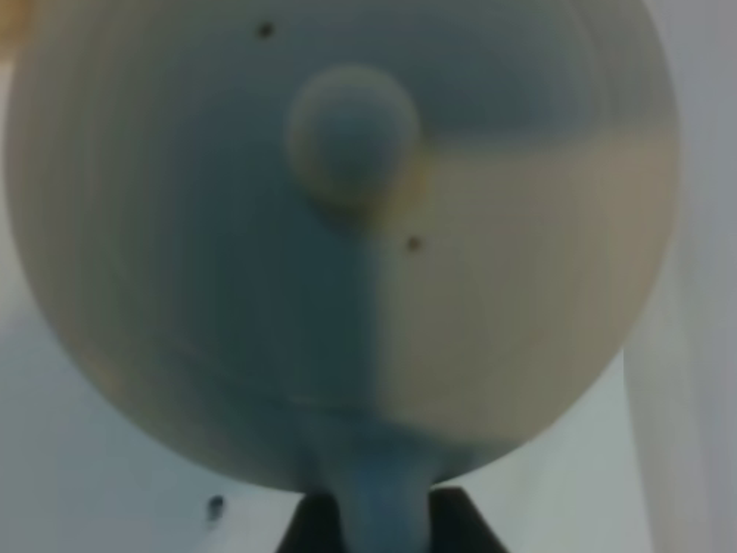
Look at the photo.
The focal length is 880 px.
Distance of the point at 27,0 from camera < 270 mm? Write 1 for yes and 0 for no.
1
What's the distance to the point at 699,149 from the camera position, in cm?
About 36.5 cm
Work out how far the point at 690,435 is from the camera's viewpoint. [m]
About 0.405 m
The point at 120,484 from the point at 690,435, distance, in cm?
About 27.0 cm
